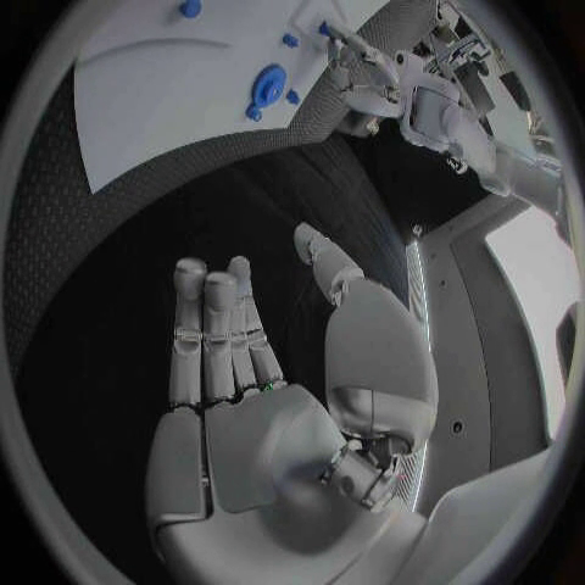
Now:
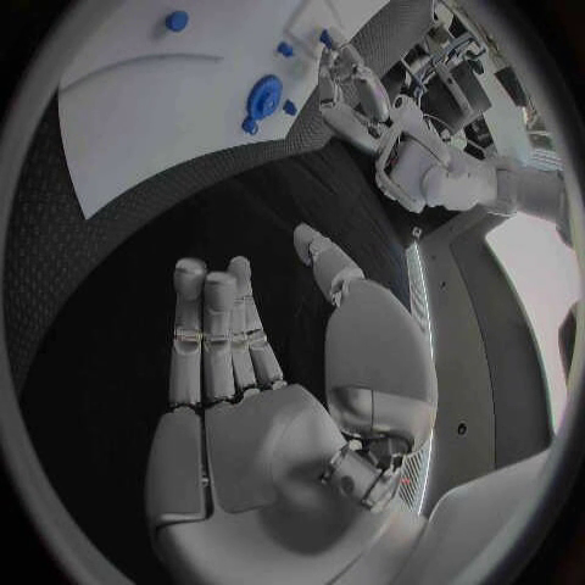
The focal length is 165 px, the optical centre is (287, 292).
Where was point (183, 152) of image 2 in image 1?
[188, 135]
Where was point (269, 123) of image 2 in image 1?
[273, 111]
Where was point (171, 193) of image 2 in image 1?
[175, 174]
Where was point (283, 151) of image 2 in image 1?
[285, 140]
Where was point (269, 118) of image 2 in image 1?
[273, 107]
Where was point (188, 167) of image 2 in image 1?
[192, 150]
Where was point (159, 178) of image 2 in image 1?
[164, 159]
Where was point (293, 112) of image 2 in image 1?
[296, 102]
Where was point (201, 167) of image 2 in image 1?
[205, 151]
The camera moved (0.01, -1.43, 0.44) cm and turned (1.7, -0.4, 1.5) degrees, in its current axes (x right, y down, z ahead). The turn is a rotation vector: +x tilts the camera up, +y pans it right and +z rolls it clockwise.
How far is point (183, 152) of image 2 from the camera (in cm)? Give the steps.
In image 1: (188, 135)
Lens distortion: too large to triangulate
Depth by eye ≈ 14.9 cm
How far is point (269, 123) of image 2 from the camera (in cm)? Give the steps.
In image 1: (273, 111)
Lens distortion: too large to triangulate
Depth by eye ≈ 24.0 cm
